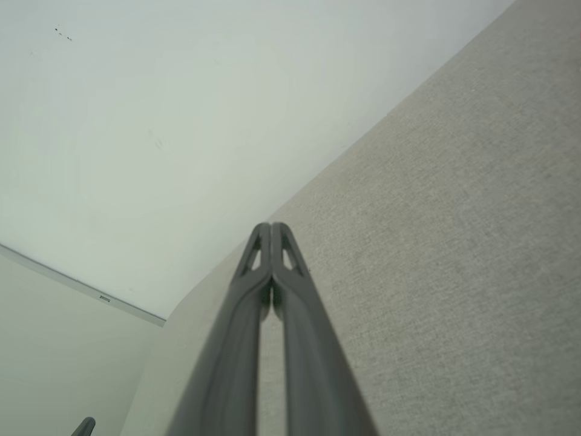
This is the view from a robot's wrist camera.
> For this image, determine the depth of the point at 527,136. (Unit: cm)
It's roughly 22.2 cm from the lens.
> For this photo, is the point at 124,166 or the point at 182,243 closer to the camera?
The point at 124,166 is nearer.
> In this picture, how far from the camera is the point at 477,387 (cm)?
Roughly 16.7 cm from the viewpoint.
